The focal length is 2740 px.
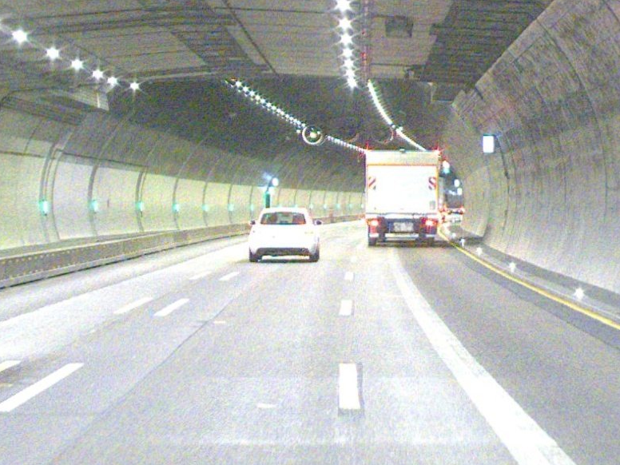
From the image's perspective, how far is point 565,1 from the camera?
47009 millimetres

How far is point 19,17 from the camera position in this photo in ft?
166

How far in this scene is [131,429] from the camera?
60.0 ft

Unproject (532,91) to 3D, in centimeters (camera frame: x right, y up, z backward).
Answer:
(569, 358, -6989)

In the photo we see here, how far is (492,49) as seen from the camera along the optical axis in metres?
64.3

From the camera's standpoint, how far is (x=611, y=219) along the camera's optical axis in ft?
174

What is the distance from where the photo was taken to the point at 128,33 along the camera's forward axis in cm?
6025

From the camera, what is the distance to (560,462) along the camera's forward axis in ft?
52.9

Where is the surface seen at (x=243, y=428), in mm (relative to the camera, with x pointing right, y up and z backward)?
(-447, -1305, -18368)

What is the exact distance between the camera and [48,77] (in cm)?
7472

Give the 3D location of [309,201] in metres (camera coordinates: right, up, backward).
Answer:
(-0.01, 0.82, -72.87)

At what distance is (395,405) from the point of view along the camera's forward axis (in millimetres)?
20730

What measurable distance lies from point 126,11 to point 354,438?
3700 centimetres

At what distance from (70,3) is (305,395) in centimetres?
3003
